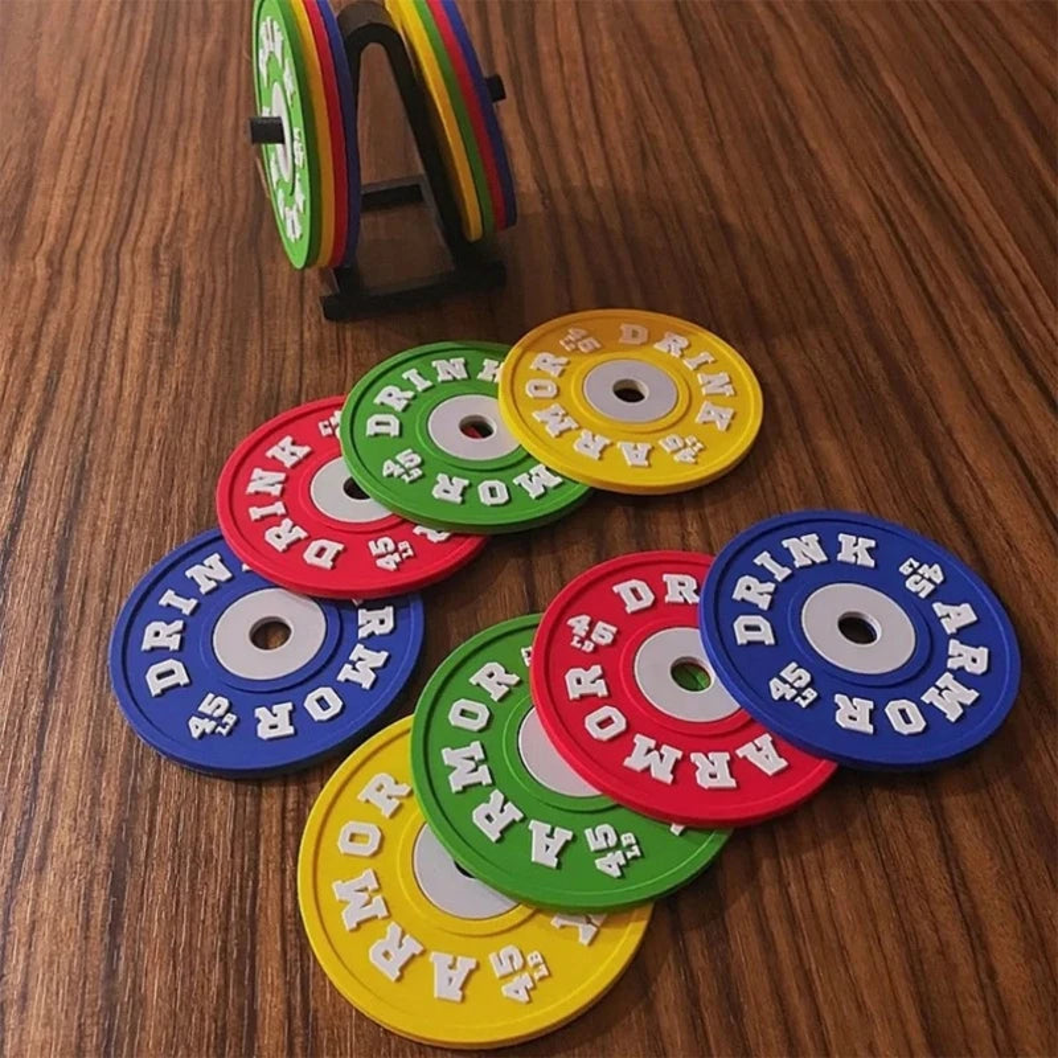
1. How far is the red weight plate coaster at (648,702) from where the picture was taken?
The red weight plate coaster at (648,702) sits about 52.7 cm away.
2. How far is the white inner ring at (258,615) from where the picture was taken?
The white inner ring at (258,615) sits about 55.5 cm away.
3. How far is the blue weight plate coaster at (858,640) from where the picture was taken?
The blue weight plate coaster at (858,640) sits about 55.4 cm away.
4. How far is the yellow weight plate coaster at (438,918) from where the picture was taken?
The yellow weight plate coaster at (438,918) sits about 49.6 cm away.
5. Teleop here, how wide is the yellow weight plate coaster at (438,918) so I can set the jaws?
Approximately 9.3 cm.
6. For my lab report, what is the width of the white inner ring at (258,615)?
Best guess: 3.6 cm.
